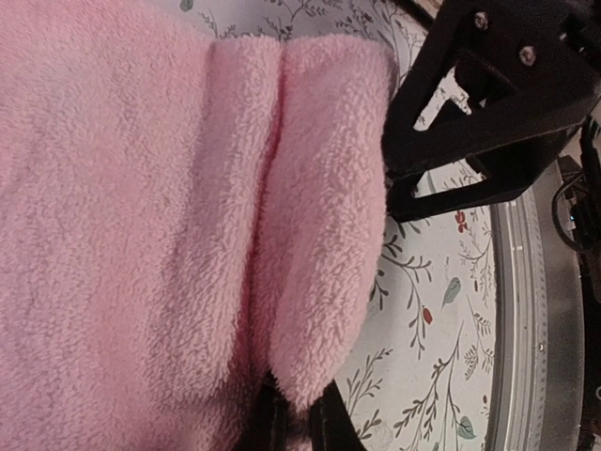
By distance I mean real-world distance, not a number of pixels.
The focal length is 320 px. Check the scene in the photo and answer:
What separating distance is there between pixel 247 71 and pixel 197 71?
0.022 metres

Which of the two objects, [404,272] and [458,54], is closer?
[458,54]

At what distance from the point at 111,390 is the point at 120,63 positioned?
110 mm

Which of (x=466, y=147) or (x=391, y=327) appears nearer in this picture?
(x=466, y=147)

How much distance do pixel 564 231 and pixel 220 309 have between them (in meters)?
0.677

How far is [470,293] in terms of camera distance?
19.8cm

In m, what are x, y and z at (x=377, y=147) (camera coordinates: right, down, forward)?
(0.024, -0.023, 0.095)

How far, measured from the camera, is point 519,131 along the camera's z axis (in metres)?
0.080

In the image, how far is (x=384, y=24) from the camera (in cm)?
24.1

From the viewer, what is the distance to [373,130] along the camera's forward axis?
0.094 m

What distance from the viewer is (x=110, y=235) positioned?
0.275ft

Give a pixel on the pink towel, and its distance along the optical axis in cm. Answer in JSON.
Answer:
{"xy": [169, 216], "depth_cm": 9.8}

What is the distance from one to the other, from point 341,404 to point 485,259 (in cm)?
20.8

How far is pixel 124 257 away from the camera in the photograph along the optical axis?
8.6 cm

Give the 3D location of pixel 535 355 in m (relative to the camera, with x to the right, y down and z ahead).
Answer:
(0.256, 0.145, 0.257)

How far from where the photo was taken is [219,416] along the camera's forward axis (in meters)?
0.087

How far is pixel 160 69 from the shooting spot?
105 mm

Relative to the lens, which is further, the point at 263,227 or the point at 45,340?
the point at 263,227
